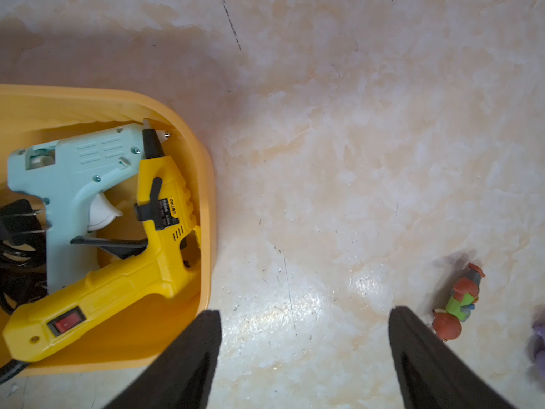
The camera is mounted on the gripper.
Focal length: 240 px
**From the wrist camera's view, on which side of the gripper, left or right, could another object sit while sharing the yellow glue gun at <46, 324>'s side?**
left

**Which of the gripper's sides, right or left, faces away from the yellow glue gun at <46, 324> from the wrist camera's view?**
right

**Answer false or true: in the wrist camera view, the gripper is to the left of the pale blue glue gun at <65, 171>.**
false

